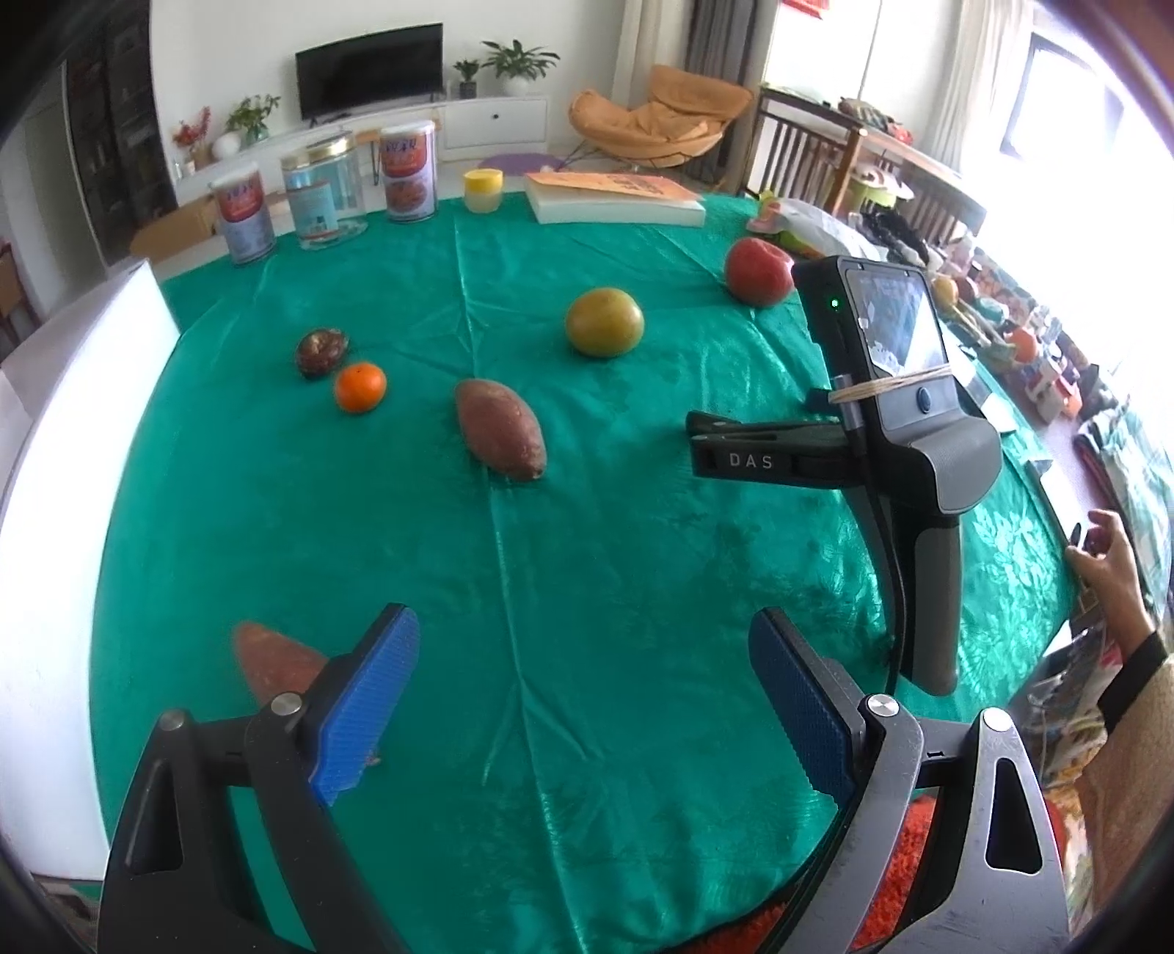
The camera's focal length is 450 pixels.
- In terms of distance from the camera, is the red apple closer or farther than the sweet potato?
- farther
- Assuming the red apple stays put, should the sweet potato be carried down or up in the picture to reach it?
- up
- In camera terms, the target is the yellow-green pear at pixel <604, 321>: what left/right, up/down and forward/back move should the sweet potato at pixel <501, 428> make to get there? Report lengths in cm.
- right: 5.6 cm, up: 8.0 cm, forward: 6.1 cm
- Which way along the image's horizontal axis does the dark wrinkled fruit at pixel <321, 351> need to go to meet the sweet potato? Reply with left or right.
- right
